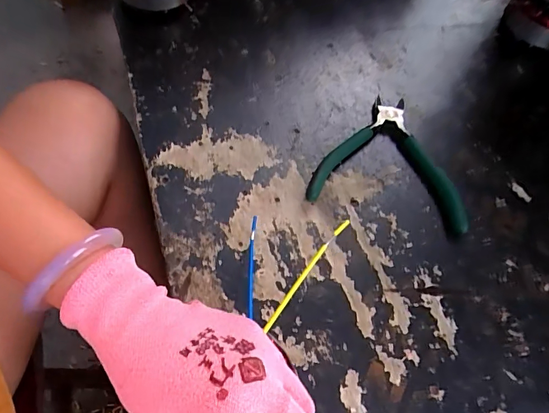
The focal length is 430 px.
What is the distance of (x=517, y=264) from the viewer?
1.204 feet

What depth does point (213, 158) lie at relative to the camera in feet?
1.25

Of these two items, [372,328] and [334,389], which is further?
[372,328]

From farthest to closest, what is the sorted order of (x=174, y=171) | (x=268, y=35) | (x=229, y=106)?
(x=268, y=35), (x=229, y=106), (x=174, y=171)

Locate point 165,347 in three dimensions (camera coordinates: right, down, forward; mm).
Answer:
(-54, 69, 201)

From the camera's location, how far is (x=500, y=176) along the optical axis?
1.377ft

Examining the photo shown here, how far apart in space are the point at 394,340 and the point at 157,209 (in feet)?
0.68

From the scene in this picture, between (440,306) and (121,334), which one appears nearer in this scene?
(121,334)

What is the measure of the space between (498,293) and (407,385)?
109 millimetres

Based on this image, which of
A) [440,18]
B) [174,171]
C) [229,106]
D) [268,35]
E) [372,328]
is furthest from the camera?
[440,18]

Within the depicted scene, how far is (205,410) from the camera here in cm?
18.6

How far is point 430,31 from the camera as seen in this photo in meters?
0.52

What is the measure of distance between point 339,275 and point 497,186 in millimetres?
180

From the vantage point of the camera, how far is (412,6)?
55.1 centimetres

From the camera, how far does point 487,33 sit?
0.53 m

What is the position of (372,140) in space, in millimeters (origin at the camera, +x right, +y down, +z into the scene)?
(89, -60, 418)

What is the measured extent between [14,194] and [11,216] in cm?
1.4

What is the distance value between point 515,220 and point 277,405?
0.29 metres

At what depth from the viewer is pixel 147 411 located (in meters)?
0.20

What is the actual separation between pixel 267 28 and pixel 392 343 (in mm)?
353

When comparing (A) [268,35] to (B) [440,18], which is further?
(B) [440,18]

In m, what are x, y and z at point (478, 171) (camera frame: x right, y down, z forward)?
(0.183, -0.030, 0.420)

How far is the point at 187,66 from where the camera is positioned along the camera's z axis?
1.480 feet
